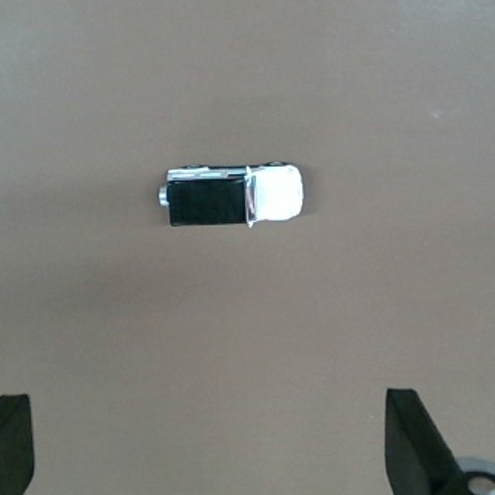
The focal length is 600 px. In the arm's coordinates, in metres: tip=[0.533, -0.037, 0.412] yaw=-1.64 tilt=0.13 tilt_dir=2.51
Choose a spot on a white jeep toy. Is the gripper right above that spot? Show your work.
White jeep toy: at (235, 196)
Going straight down, the gripper lands at: (269, 157)
Offset right in the image ~ -0.030 m
Offset up in the image ~ -0.029 m
Image right, in the arm's axes = (cos(yaw), sin(yaw)) = (cos(-1.64), sin(-1.64)) = (-0.069, -0.998)
Image up, in the arm's axes = (-sin(yaw), cos(yaw)) = (0.998, -0.069)
Move = offset right * image right + offset up * image up = -0.030 * (-0.069, -0.998) + (-0.029) * (0.998, -0.069) = (-0.027, 0.032) m
Goal = tip + move = (0.533, -0.037) + (-0.027, 0.032) = (0.506, -0.005) m
Length of the move = sqrt((-0.027)**2 + 0.032**2) = 0.042 m
Lined up (within 0.02 m)? 0.042 >= 0.02, so no
